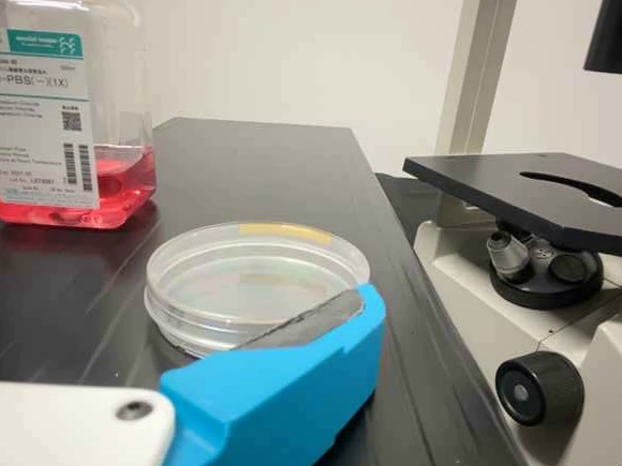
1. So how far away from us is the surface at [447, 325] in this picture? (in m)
about 0.181 m
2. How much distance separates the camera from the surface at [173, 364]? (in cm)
about 15.0 cm
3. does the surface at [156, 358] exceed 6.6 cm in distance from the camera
yes
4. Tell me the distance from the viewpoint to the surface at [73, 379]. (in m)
about 0.141 m
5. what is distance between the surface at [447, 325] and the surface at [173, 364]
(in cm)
about 10.2 cm
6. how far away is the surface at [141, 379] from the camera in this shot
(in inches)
about 5.6 in
